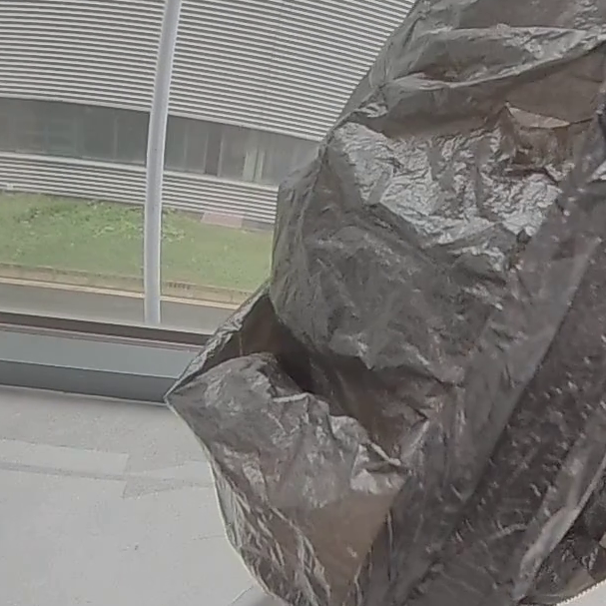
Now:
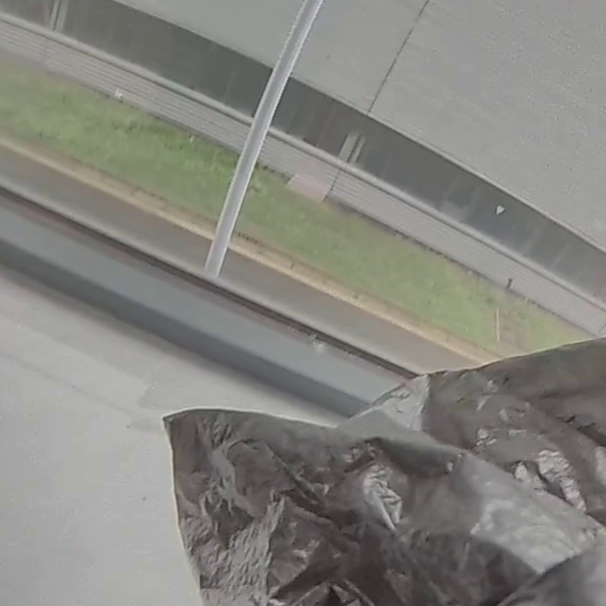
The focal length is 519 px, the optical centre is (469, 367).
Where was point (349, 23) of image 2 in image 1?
[203, 46]
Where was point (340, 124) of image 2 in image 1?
[235, 146]
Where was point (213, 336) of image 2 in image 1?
[162, 381]
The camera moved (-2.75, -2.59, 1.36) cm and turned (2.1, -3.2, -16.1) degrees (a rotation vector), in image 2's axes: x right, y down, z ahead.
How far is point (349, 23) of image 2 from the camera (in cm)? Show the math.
Match in image 1: (203, 46)
Lens distortion: too large to triangulate
Depth ~ 45.5 cm
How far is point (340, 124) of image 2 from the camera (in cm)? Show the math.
Match in image 1: (235, 146)
Lens distortion: too large to triangulate
Depth ~ 52.4 cm
